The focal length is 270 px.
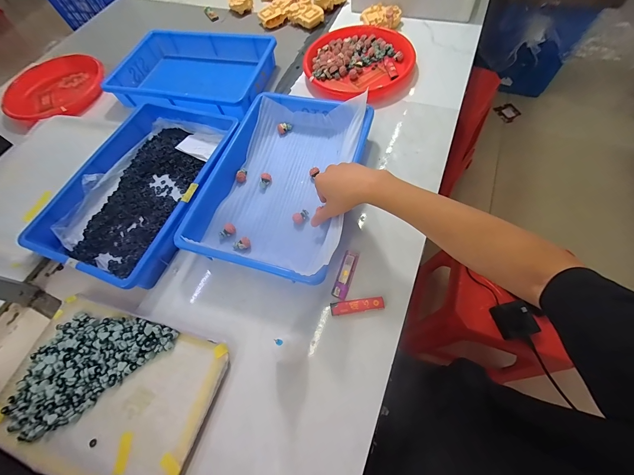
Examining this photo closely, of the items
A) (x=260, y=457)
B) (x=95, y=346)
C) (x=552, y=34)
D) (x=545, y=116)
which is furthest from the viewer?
(x=545, y=116)

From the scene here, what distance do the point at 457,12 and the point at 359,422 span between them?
3.071 ft

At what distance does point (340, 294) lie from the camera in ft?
1.349

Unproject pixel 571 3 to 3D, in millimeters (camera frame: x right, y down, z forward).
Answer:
(1094, -1009, 1164)

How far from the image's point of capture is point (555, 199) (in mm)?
1314

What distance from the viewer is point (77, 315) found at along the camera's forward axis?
43.4 cm

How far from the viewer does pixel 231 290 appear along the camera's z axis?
442mm

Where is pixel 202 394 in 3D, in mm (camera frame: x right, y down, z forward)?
(-153, 211, 363)

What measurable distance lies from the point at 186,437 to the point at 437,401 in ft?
1.258

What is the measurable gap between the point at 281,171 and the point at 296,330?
0.978ft

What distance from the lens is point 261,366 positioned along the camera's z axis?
381 mm

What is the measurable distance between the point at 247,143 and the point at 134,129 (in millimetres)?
258

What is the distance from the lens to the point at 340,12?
79.0 cm

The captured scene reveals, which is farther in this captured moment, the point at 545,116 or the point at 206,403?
the point at 545,116

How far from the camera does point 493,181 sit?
138.5 cm

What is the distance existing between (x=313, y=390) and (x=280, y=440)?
0.068 meters

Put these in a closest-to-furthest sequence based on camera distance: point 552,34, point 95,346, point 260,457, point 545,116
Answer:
point 260,457
point 95,346
point 552,34
point 545,116

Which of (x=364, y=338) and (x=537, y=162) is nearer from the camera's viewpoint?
(x=364, y=338)

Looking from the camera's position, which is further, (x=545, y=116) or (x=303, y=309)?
(x=545, y=116)

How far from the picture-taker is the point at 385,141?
0.549 meters

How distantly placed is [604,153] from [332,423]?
5.945ft

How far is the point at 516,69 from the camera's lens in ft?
4.924

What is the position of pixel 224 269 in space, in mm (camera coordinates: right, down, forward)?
(-159, 56, 463)
